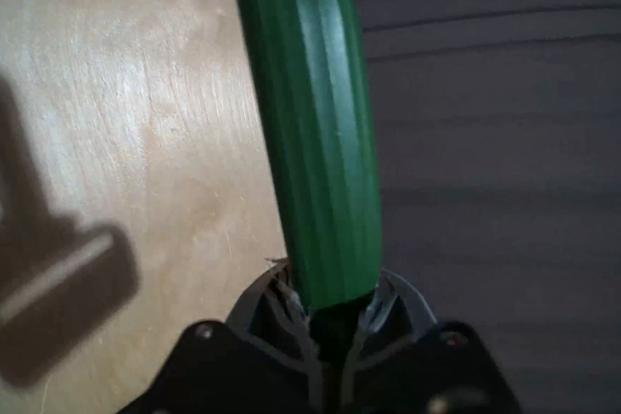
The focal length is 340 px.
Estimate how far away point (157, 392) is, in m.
0.060
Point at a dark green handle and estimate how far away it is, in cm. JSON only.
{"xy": [299, 17], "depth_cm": 6.8}
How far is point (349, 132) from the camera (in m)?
0.077
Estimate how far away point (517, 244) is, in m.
1.016
